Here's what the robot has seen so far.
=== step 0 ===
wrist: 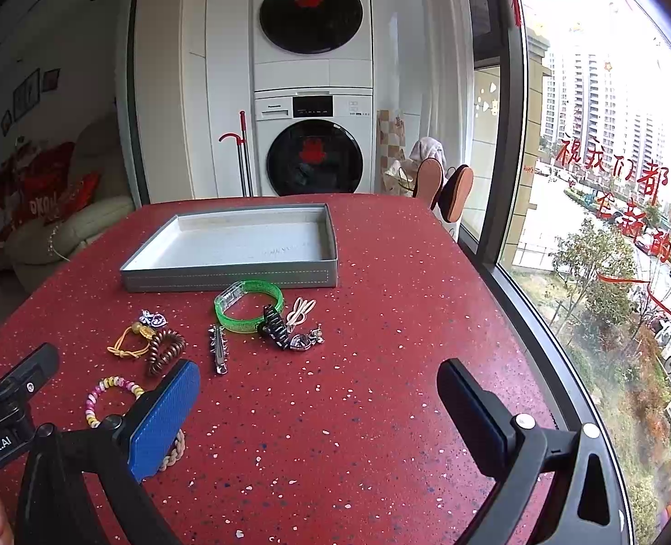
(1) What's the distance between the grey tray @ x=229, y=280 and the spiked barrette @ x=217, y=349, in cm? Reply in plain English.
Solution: The distance of the grey tray @ x=229, y=280 from the spiked barrette @ x=217, y=349 is about 10.5 centimeters.
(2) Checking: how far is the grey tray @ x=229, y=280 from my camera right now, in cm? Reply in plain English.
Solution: The camera is separated from the grey tray @ x=229, y=280 by 31.5 centimeters.
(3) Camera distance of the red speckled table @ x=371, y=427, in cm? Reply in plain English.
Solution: The camera sees the red speckled table @ x=371, y=427 at a depth of 18.1 centimeters.
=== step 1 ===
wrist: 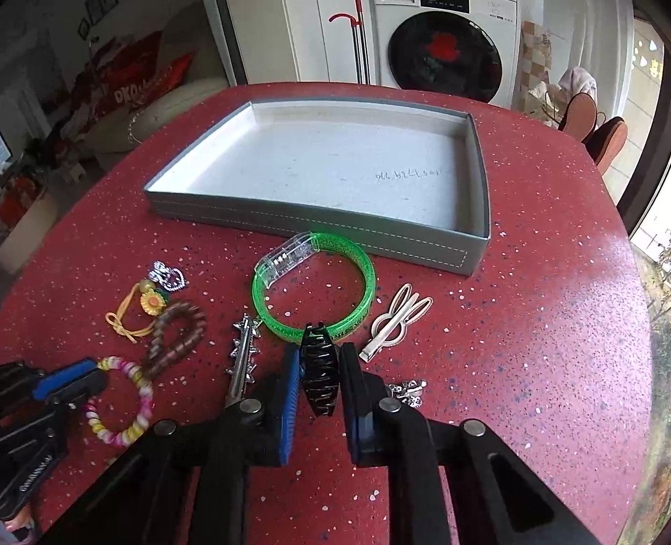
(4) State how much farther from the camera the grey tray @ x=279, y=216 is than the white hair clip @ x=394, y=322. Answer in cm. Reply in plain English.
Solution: Taking the white hair clip @ x=394, y=322 as the reference, the grey tray @ x=279, y=216 is farther away by 2.9 centimeters.
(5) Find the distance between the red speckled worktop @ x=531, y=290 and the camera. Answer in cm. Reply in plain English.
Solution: From the lens, the red speckled worktop @ x=531, y=290 is about 16.2 centimeters away.
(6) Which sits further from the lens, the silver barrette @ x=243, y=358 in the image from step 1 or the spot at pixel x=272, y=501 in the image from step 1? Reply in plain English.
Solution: Seen from the camera, of the spot at pixel x=272, y=501 in the image from step 1 and the silver barrette @ x=243, y=358 in the image from step 1 the further one is the silver barrette @ x=243, y=358 in the image from step 1.
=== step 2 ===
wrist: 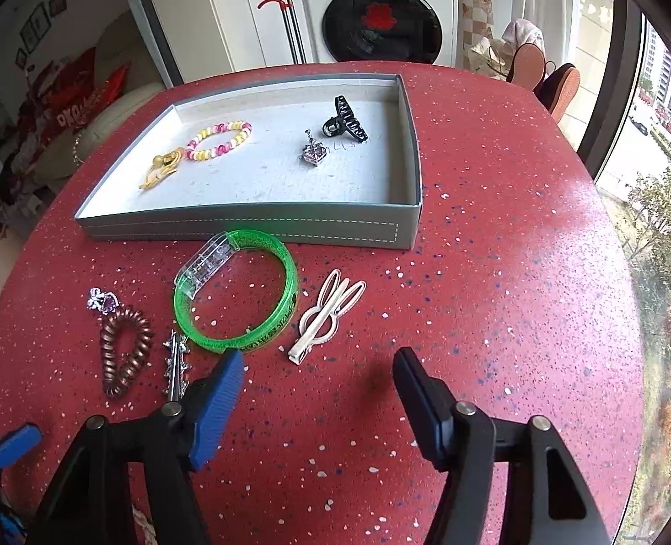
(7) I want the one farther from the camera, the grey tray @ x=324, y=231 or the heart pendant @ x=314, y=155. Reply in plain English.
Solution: Between the grey tray @ x=324, y=231 and the heart pendant @ x=314, y=155, the greater distance from the camera belongs to the heart pendant.
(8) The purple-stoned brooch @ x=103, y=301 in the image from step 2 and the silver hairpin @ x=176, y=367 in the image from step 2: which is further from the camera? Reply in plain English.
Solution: Between the purple-stoned brooch @ x=103, y=301 in the image from step 2 and the silver hairpin @ x=176, y=367 in the image from step 2, the more distant from the lens is the purple-stoned brooch.
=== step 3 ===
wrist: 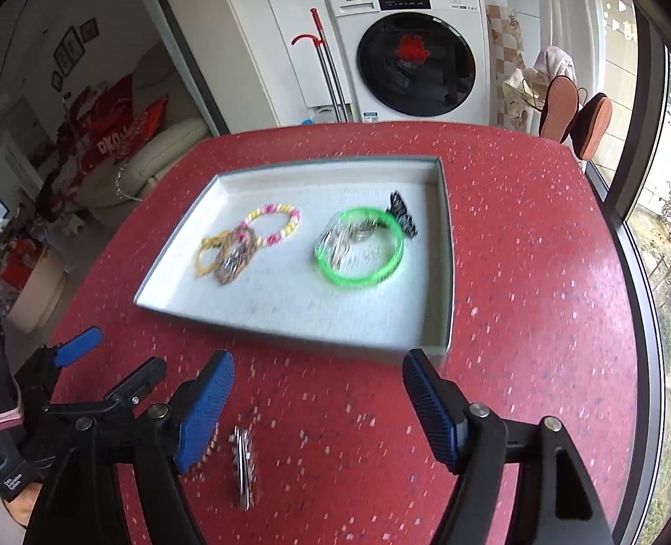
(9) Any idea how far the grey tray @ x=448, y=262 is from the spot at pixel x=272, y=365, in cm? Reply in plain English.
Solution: The spot at pixel x=272, y=365 lies at a distance from the grey tray @ x=448, y=262 of about 15.3 centimeters.
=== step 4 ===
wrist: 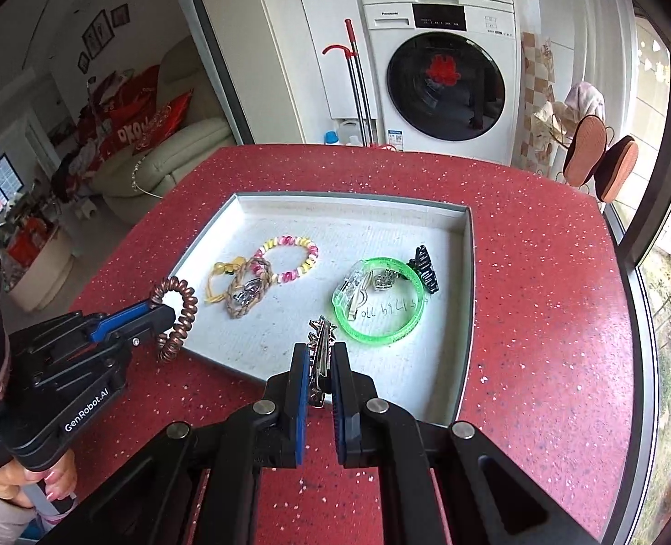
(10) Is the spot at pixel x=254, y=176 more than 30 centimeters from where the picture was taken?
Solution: yes
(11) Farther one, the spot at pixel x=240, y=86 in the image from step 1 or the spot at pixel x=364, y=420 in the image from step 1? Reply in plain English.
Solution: Seen from the camera, of the spot at pixel x=240, y=86 in the image from step 1 and the spot at pixel x=364, y=420 in the image from step 1 the further one is the spot at pixel x=240, y=86 in the image from step 1.
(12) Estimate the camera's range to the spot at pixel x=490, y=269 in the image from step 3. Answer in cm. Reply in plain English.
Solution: The spot at pixel x=490, y=269 in the image from step 3 sits 21.6 centimeters from the camera.
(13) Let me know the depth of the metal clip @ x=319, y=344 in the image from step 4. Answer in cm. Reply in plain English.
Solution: The camera sees the metal clip @ x=319, y=344 in the image from step 4 at a depth of 12.8 centimeters.
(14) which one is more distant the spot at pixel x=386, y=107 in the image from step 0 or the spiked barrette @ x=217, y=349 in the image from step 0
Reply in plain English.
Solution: Of the spot at pixel x=386, y=107 in the image from step 0 and the spiked barrette @ x=217, y=349 in the image from step 0, the more distant from the viewpoint is the spot at pixel x=386, y=107 in the image from step 0.
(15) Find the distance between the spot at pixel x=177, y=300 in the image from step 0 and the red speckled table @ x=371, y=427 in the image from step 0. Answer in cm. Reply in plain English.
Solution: Between the spot at pixel x=177, y=300 in the image from step 0 and the red speckled table @ x=371, y=427 in the image from step 0, the distance is 26.4 centimeters.
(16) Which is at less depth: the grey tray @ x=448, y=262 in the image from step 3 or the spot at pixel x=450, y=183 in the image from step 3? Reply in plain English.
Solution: Between the grey tray @ x=448, y=262 in the image from step 3 and the spot at pixel x=450, y=183 in the image from step 3, the one that comes first in depth is the grey tray @ x=448, y=262 in the image from step 3.
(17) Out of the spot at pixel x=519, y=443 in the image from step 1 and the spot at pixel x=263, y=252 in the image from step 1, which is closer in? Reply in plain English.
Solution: Between the spot at pixel x=519, y=443 in the image from step 1 and the spot at pixel x=263, y=252 in the image from step 1, the one closer to the camera is the spot at pixel x=519, y=443 in the image from step 1.
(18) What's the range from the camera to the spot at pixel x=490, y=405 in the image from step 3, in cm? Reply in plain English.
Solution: The camera depth at the spot at pixel x=490, y=405 in the image from step 3 is 15.3 centimeters.
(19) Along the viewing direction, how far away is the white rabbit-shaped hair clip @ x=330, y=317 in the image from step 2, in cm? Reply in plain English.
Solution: The white rabbit-shaped hair clip @ x=330, y=317 in the image from step 2 lies at roughly 14.5 centimeters from the camera.
